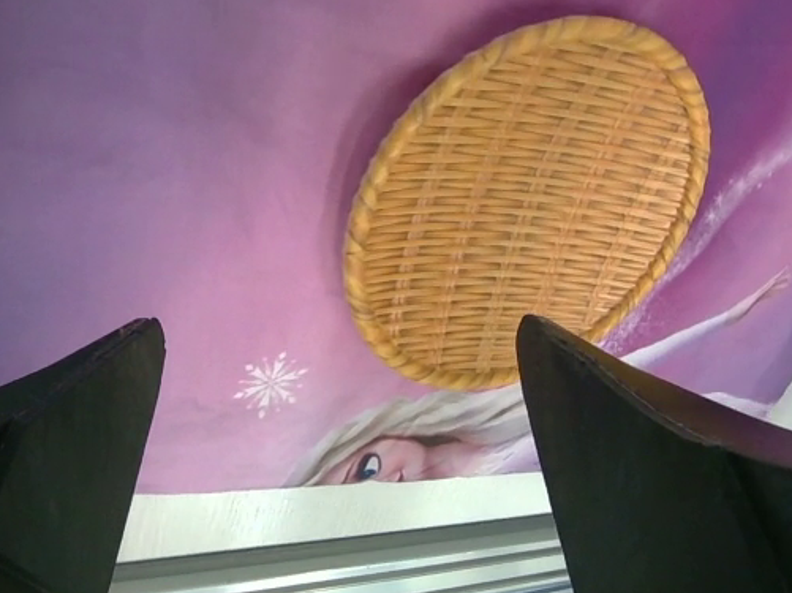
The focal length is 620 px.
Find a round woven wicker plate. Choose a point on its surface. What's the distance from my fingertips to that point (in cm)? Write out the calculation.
Where the fingertips would meet: at (337, 333), depth ≈ 14.9 cm
Round woven wicker plate: at (535, 185), depth ≈ 27.2 cm
Forward = object depth - fingertip depth = 27.2 - 14.9 = 12.3 cm
Right of the fingertips ≈ 8.8 cm
Down from the fingertips ≈ -4.9 cm
Distance = √(forward² + right² + down²) = √(12.3² + 8.8² + (-4.9)²) = 15.9 cm
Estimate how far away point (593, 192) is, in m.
0.282
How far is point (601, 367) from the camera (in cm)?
10.7
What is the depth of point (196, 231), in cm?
23.6
